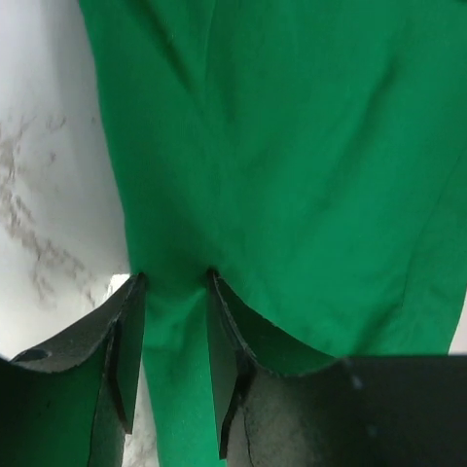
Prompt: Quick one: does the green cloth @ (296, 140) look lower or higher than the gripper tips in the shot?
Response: In the shot, the green cloth @ (296, 140) appears higher than the gripper tips.

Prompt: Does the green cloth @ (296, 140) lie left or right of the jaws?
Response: Right, judging by the image.

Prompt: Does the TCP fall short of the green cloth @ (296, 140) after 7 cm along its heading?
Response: No

